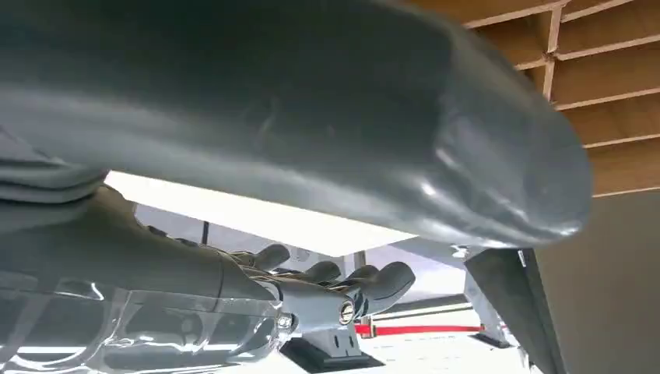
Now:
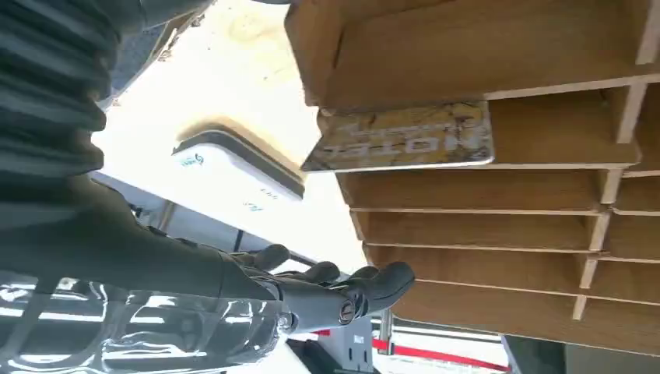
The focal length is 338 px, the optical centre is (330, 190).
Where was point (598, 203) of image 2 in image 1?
[544, 52]
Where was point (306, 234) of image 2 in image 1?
[279, 214]
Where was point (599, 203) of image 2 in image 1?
[546, 52]
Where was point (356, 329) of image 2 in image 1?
hidden
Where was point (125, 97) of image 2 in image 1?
hidden
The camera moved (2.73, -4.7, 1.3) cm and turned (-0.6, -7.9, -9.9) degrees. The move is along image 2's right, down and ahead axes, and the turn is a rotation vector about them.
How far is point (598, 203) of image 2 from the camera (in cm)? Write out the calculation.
Match in image 1: (544, 52)
Lens distortion: small
Without the rotation = (544, 52) rotated by (0.6, 7.9, 9.9) degrees = (641, 80)
Shift in y = 80 - 203 = -123 px
Pixels from centre = 80 - 190 = -110 px
Depth = (focal length * move down - pixels from centre * move ahead) / shift = (338 * (-4.7) - (-110) * 1.3) / (-123) = (-1588.6 - (-143)) / (-123) = -1445.6 / (-123) = 11.8 cm
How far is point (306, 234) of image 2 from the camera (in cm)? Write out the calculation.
Match in image 1: (279, 214)
Lens distortion: small
Without the rotation = (279, 214) rotated by (0.6, 7.9, 9.9) degrees = (323, 205)
Shift in y = 205 - 234 = -29 px
Pixels from centre = 205 - 190 = 15 px
Depth = (focal length * move down - pixels from centre * move ahead) / shift = (338 * (-4.7) - 15 * 1.3) / (-29) = (-1588.6 - 19.5) / (-29) = -1608.1 / (-29) = 55.5 cm
